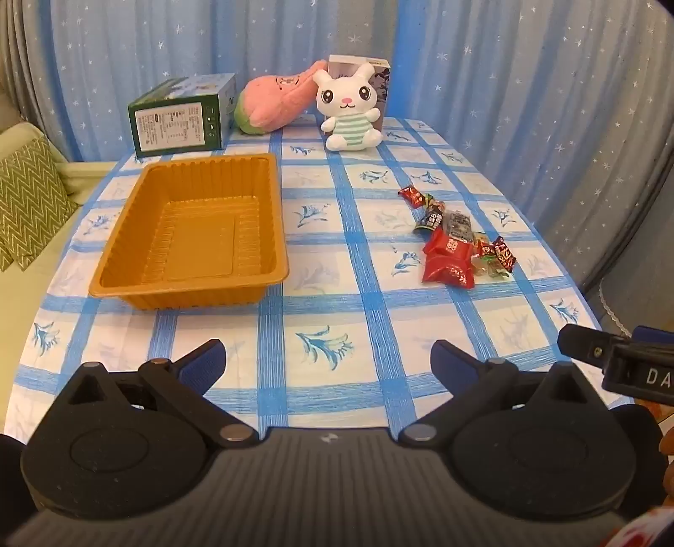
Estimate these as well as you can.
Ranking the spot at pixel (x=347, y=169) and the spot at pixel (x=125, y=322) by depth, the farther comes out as the spot at pixel (x=347, y=169).
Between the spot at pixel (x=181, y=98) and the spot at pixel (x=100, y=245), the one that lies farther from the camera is the spot at pixel (x=181, y=98).
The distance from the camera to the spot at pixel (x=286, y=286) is 367mm.
